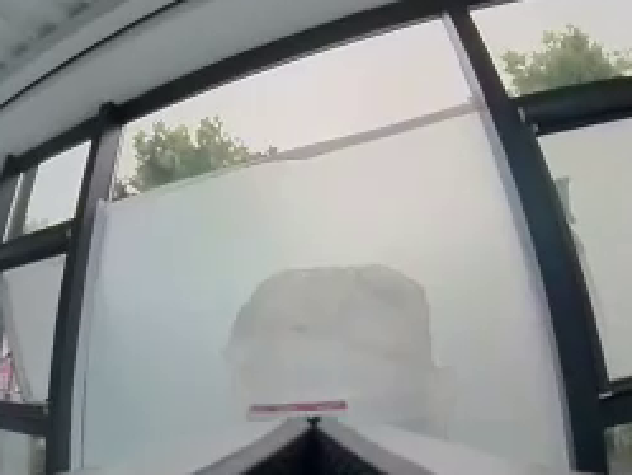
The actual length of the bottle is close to 25.1 cm.
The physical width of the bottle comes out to 14.8 cm.
